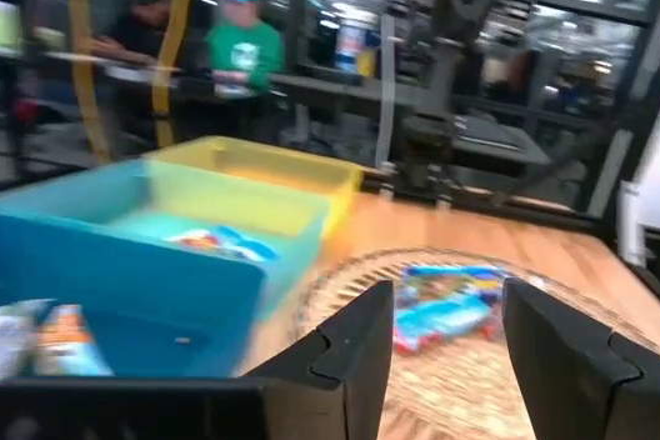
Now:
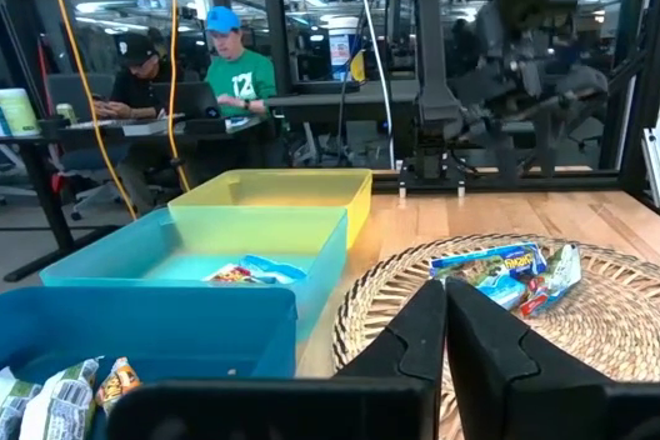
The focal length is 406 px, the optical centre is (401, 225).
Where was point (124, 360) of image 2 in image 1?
[76, 307]
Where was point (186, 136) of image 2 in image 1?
[178, 93]
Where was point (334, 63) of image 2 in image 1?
[343, 52]
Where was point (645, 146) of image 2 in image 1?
[620, 198]
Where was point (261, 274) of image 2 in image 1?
[232, 247]
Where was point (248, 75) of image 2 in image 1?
[254, 46]
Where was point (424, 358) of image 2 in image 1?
on the gripper
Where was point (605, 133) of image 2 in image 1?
[586, 177]
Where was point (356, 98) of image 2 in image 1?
[358, 92]
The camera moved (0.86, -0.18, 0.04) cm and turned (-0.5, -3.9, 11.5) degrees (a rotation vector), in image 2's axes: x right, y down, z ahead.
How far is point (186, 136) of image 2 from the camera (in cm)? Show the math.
Match in image 1: (178, 93)
Lens distortion: small
Corrected for the turn = (178, 93) rotated by (0.5, 3.9, -11.5) degrees = (191, 137)
Disparity in x = 191 − 186 = 5 px, too small to triangulate
Depth ≈ 190.1 cm
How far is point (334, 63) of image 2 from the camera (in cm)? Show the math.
Match in image 1: (343, 52)
Lens distortion: small
Corrected for the turn = (343, 52) rotated by (0.5, 3.9, -11.5) degrees = (337, 62)
Disparity in x = 337 − 334 = 3 px, too small to triangulate
Depth ≈ 138.0 cm
